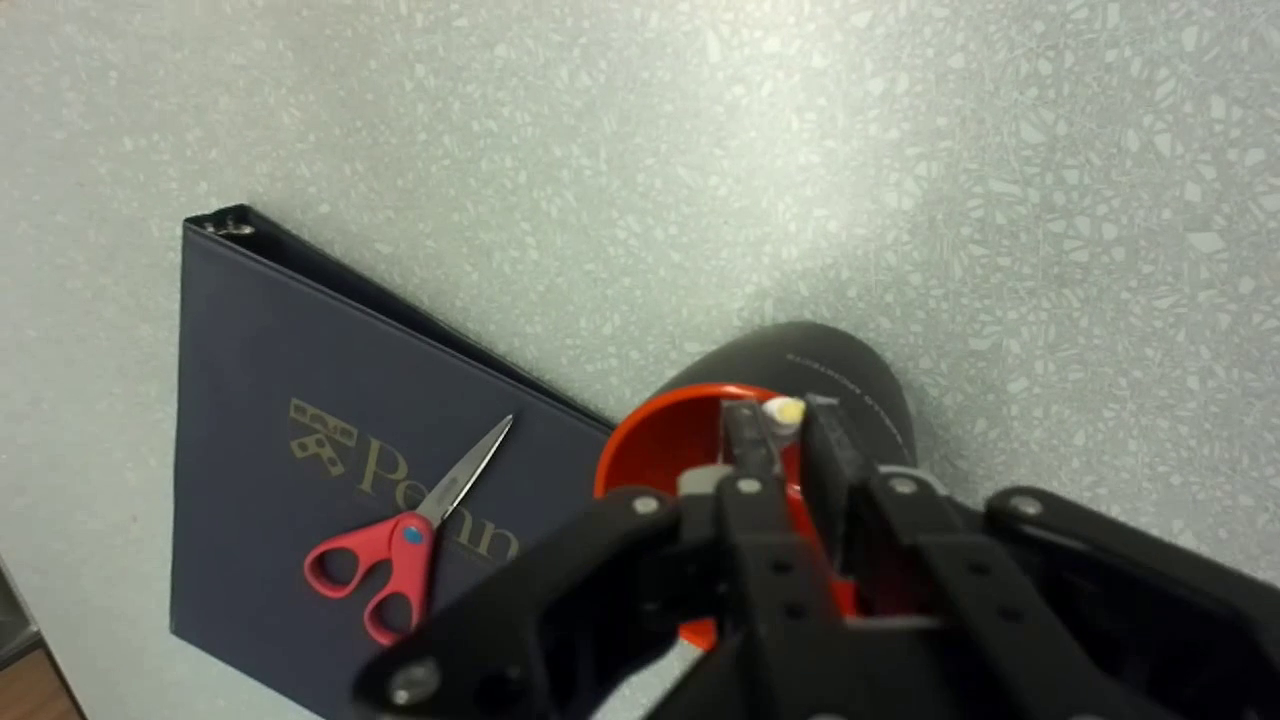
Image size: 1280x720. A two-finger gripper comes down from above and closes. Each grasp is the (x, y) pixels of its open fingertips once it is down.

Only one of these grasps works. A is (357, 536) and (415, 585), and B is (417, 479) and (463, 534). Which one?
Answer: B

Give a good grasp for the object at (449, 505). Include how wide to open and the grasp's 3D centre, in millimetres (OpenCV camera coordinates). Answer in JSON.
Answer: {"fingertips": [[390, 491], [462, 563]], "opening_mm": 50, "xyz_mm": [-106, 81, 358]}

